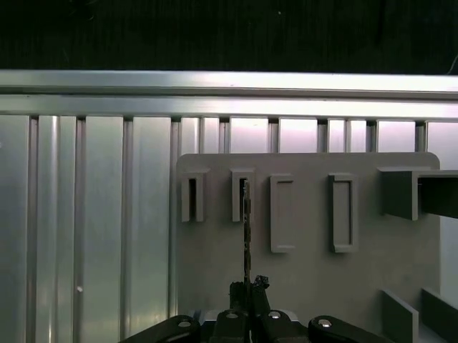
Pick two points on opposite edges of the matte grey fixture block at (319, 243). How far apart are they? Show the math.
True size ≈ 20.7 cm
Edges: (177, 243), (439, 243)
Size in the image = 439 − 177 = 262 px
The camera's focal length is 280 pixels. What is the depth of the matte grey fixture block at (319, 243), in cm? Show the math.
Distance from the camera = focal length × true size ÷ size in the image = 280 × 20.7 ÷ 262 = 22.1 cm
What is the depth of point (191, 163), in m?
0.224
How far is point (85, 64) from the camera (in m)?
1.047
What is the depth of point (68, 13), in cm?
104.8
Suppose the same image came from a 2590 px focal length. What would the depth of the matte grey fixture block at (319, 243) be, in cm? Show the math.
Distance from the camera = focal length × true size ÷ size in the image = 2590 × 20.7 ÷ 262 = 204.6 cm
